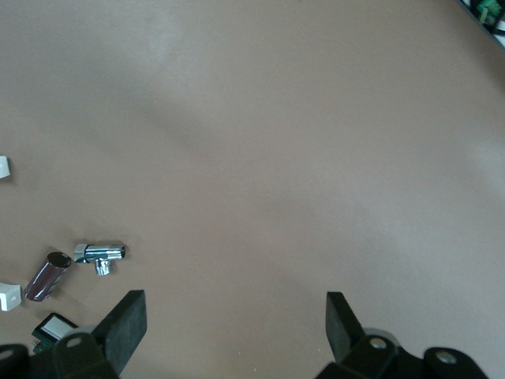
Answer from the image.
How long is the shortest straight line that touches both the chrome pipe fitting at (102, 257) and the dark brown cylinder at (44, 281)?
1.5 cm
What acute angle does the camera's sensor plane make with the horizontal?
11 degrees
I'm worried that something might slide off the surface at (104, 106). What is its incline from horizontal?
0 degrees
